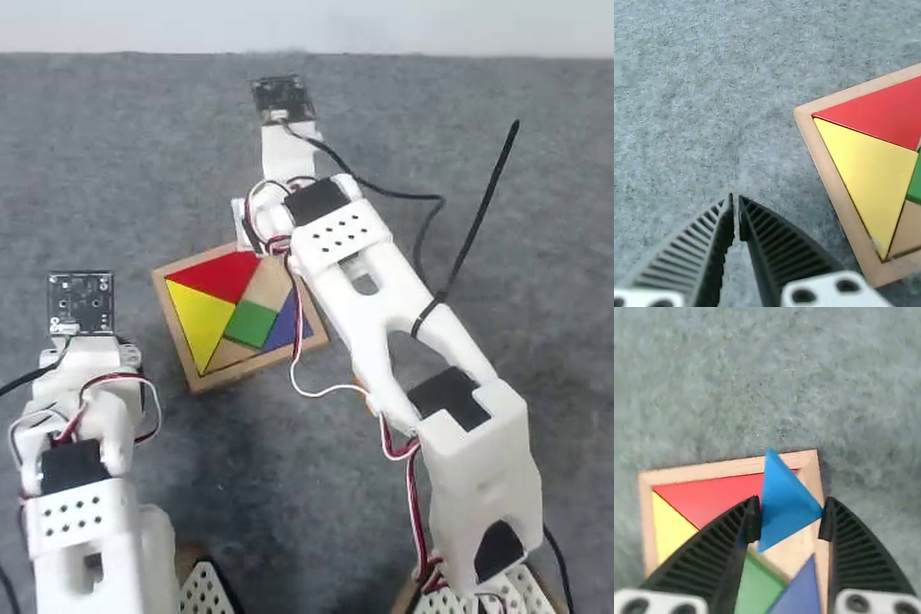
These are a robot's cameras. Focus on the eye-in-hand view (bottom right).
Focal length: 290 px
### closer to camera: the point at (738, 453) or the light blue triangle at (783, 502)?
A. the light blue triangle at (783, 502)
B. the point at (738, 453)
A

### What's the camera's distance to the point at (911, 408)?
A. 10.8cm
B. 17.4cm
B

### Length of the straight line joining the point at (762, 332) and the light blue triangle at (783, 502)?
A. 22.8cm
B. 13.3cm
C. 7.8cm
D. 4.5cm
B

